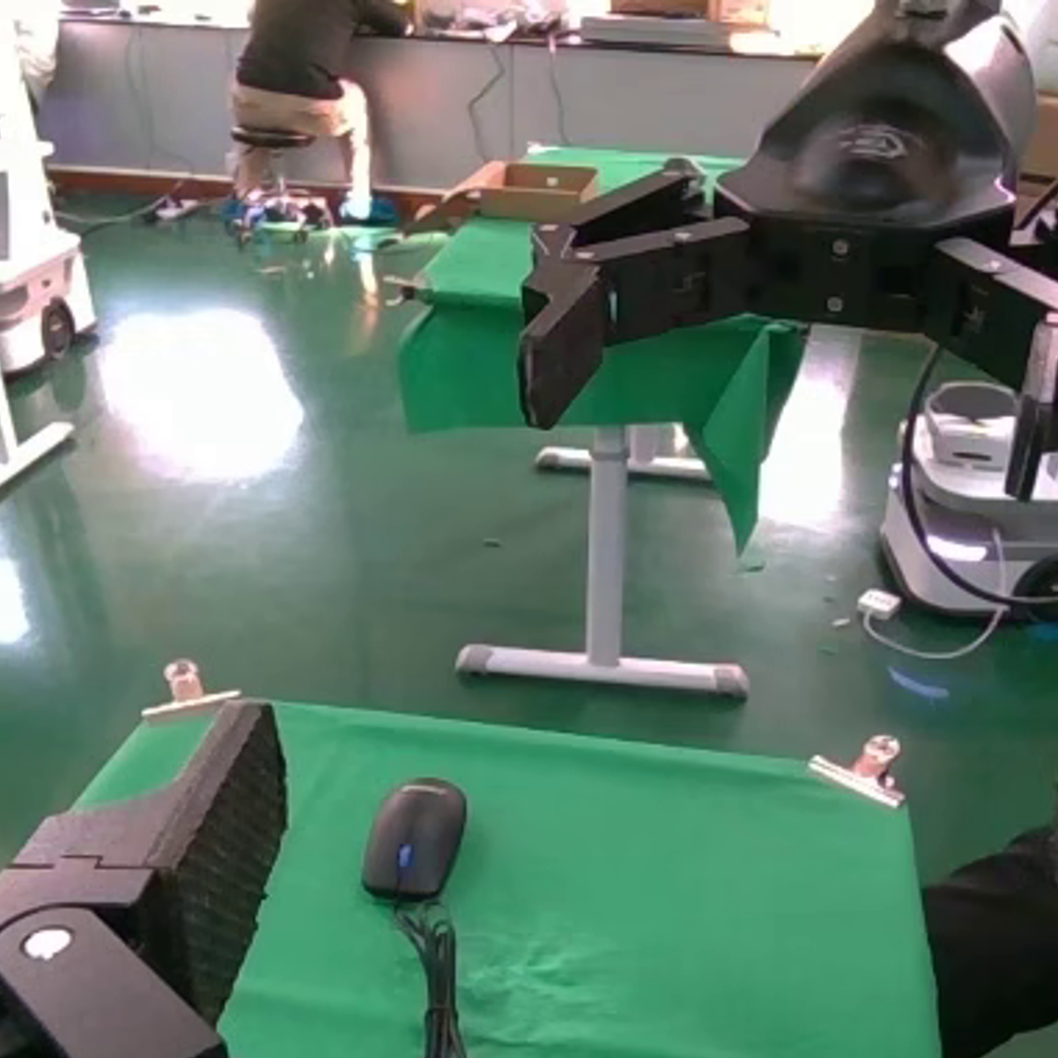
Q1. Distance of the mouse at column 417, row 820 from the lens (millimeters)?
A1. Somewhere near 796 mm.

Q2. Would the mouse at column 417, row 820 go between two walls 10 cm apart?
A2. Yes

